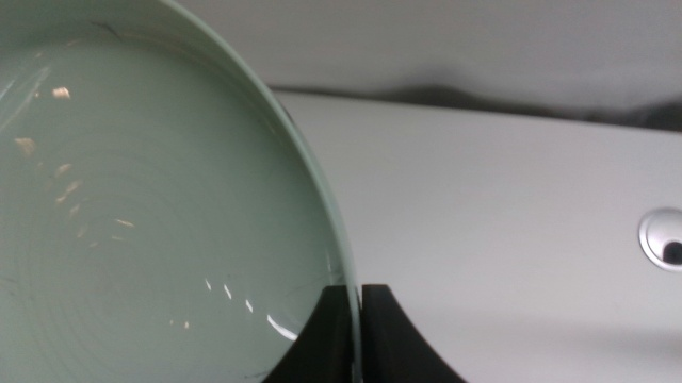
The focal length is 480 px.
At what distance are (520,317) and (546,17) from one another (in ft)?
0.81

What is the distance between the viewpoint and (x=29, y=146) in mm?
150

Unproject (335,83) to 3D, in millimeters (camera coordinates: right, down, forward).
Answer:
(-6, -109, 488)

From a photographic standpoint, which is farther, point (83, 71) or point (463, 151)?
point (463, 151)

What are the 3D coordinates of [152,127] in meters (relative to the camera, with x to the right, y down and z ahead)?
(-0.056, -0.019, 0.145)

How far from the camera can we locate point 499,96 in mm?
494

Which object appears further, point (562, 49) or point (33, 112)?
point (562, 49)

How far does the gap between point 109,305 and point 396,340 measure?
0.10 meters

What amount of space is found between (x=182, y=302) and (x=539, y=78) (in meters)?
0.41

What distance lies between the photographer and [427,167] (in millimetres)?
465

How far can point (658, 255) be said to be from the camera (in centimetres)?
42.7

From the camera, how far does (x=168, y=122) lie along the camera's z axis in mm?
144

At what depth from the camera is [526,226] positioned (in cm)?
44.3

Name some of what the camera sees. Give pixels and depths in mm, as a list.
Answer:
- green bowl (140, 213): 145 mm
- small round metal fitting (664, 236): 431 mm

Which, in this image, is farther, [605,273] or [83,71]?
[605,273]

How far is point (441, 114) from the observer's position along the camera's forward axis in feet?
1.58

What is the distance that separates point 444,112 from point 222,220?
14.88 inches

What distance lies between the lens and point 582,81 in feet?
1.50
